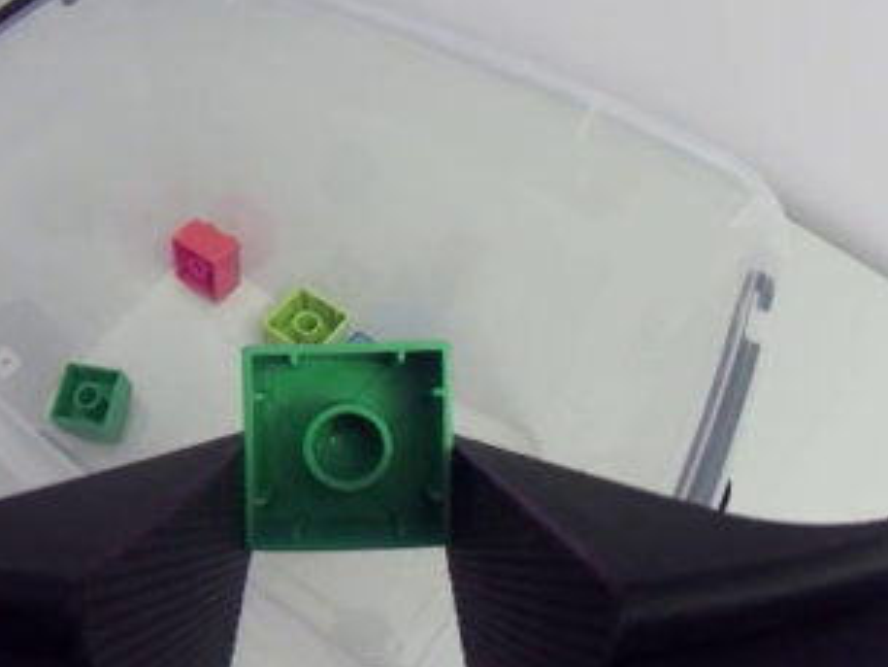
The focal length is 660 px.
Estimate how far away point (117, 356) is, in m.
0.337
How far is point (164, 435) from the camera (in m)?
0.311
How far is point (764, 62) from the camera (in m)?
0.354
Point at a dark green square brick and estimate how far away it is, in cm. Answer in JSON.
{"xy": [342, 400], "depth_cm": 10.2}
